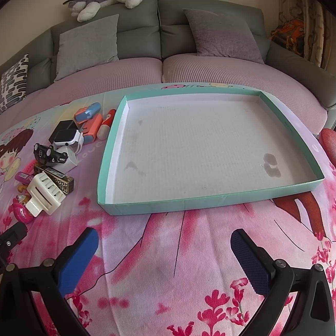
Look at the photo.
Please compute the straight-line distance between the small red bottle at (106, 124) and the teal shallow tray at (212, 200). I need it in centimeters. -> 21.3 cm
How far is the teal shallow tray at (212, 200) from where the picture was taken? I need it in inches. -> 5.8 in
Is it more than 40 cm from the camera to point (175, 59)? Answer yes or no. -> Yes
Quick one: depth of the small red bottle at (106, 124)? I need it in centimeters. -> 25.5 cm
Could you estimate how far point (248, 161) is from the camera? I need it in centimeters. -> 19.9 cm
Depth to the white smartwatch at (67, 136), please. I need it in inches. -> 8.4 in
